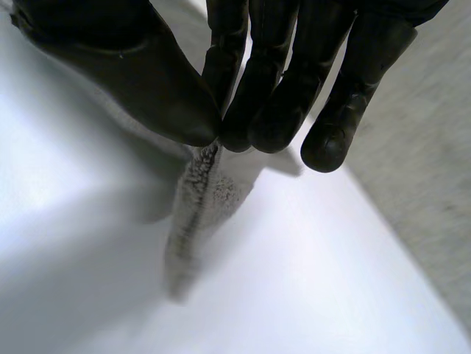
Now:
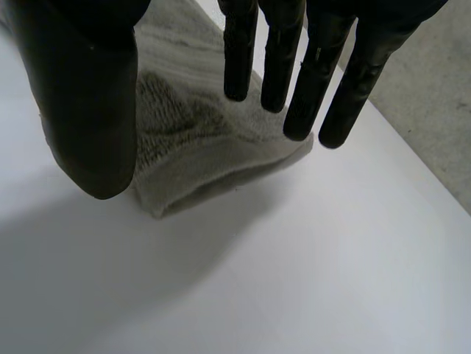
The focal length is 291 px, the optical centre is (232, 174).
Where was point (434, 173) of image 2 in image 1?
[421, 269]
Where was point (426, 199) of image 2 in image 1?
[410, 305]
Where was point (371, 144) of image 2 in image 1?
[356, 246]
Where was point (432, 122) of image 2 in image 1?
[420, 219]
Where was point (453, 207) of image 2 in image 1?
[439, 310]
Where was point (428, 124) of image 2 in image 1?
[417, 219]
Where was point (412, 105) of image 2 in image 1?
[402, 199]
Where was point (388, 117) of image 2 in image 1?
[377, 206]
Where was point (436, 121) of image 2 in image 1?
[425, 218]
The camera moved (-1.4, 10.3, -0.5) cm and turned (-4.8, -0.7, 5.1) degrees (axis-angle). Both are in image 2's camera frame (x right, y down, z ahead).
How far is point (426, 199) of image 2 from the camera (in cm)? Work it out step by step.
Match in image 1: (410, 305)
Lens distortion: small
Corrected for the turn = (410, 305) rotated by (4.8, 0.7, -5.1) degrees = (419, 262)
Parallax in y = 262 − 199 = 63 px
Pixels from centre = 262 − 174 = 88 px
Depth = (focal length × move down − pixels from centre × move ahead) ÷ parallax = (291 × 10.3 − 88 × (-0.5)) ÷ 63 = (2997.3 − (-44)) ÷ 63 = 3041.3 ÷ 63 = 48.3 cm
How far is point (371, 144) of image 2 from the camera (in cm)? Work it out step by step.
Match in image 1: (356, 246)
Lens distortion: small
Corrected for the turn = (356, 246) rotated by (4.8, 0.7, -5.1) degrees = (363, 210)
Parallax in y = 210 − 144 = 66 px
Pixels from centre = 210 − 174 = 36 px
Depth = (focal length × move down − pixels from centre × move ahead) ÷ parallax = (291 × 10.3 − 36 × (-0.5)) ÷ 66 = (2997.3 − (-18)) ÷ 66 = 3015.3 ÷ 66 = 45.7 cm
